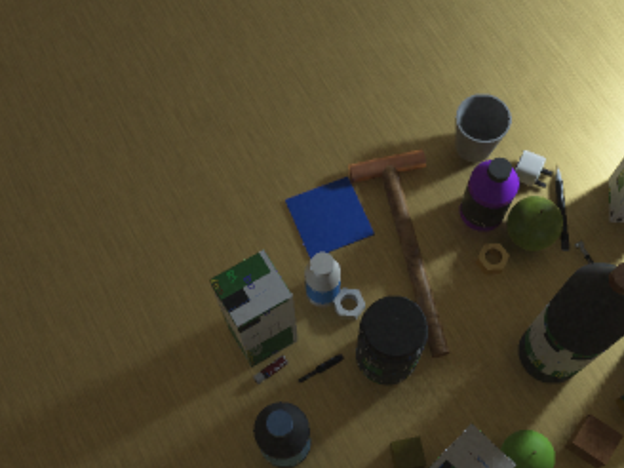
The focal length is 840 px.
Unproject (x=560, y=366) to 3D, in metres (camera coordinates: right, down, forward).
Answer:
(0.311, 0.165, 1.040)

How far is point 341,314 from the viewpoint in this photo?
114.3 cm

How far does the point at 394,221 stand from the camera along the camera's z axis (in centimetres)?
120.0

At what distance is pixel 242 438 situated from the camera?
3.611ft

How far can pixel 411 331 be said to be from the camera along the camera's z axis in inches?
39.50

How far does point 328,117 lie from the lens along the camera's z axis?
128.5cm

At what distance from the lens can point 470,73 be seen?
131.1 centimetres

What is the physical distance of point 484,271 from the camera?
117.9 cm

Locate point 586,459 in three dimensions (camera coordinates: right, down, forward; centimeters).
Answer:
(35.8, 29.3, 107.2)

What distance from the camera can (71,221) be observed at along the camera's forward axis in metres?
1.225

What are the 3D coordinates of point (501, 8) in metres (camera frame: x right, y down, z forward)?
(0.299, -0.355, 1.355)

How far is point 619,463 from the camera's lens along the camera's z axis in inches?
42.55
